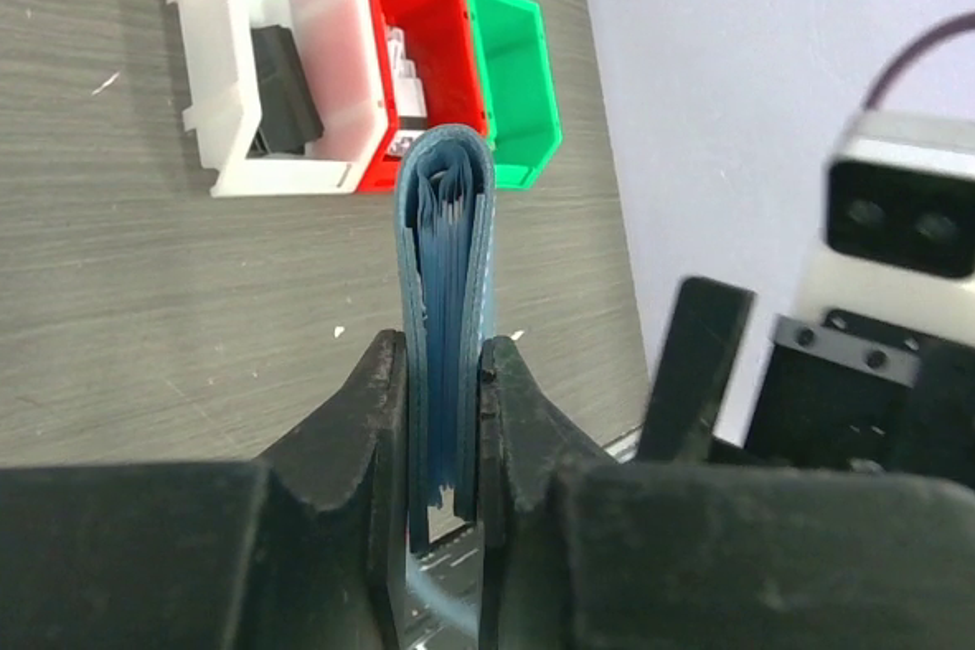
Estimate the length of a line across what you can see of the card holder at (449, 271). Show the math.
Physical size ~ 6.6 cm
Opposite edges: (444, 126), (444, 489)
Size in pixels = 489 - 126 = 363 px
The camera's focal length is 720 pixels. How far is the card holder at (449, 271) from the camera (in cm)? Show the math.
Distance from the camera = focal length * physical size / size in pixels = 720 * 6.6 / 363 = 13.1 cm
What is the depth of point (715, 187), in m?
0.90
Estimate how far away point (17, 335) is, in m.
0.39
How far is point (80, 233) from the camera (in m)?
0.42
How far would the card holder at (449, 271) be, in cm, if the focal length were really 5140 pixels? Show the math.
Distance from the camera = focal length * physical size / size in pixels = 5140 * 6.6 / 363 = 93.5 cm
